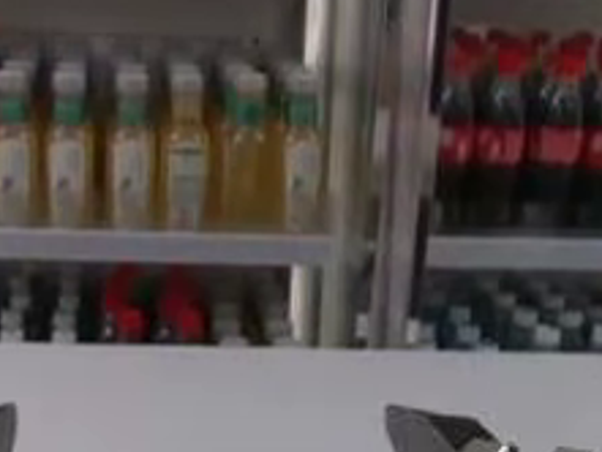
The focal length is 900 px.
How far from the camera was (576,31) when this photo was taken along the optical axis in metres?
1.526

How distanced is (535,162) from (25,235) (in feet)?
2.137

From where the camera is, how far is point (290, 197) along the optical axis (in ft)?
3.739

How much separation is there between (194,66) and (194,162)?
5.01 inches

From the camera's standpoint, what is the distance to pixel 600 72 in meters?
1.223

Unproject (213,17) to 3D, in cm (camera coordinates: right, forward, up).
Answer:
(-14.1, 142.3, 33.2)

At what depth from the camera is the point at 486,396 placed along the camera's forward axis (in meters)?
0.569

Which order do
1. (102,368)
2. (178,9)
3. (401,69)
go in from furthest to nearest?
(178,9) > (401,69) > (102,368)

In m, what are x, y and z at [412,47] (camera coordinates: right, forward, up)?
(0.116, 1.000, 0.193)

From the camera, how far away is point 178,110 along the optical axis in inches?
43.24

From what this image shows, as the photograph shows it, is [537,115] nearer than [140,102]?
No

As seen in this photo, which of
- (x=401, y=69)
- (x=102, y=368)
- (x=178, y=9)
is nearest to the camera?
(x=102, y=368)

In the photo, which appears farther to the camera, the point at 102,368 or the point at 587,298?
the point at 587,298

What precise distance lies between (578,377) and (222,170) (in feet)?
2.007

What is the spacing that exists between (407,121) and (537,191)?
282 millimetres

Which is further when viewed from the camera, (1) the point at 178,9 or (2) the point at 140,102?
(1) the point at 178,9

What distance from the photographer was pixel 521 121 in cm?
118.9

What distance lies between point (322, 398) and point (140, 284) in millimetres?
759

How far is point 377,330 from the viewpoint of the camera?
107.7 centimetres

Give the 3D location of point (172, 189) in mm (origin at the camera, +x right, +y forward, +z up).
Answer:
(-162, 1111, 46)

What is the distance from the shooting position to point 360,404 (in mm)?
543

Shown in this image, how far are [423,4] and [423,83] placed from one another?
0.277 ft

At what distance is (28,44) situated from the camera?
4.099 ft
